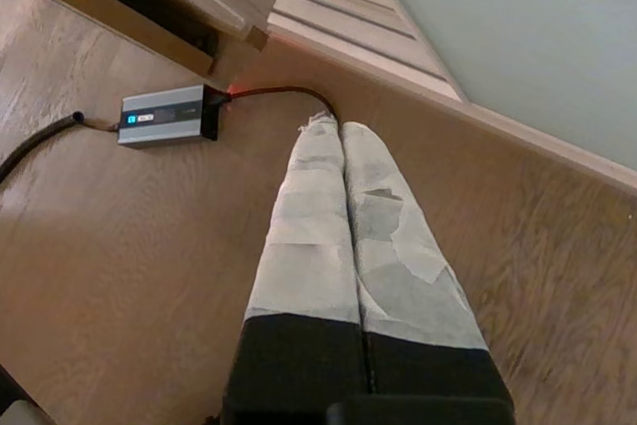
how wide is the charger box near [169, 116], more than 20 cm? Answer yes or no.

no

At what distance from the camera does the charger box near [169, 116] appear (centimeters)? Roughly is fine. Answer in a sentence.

In this image, the depth of the charger box near [169, 116] is roughly 107 cm.

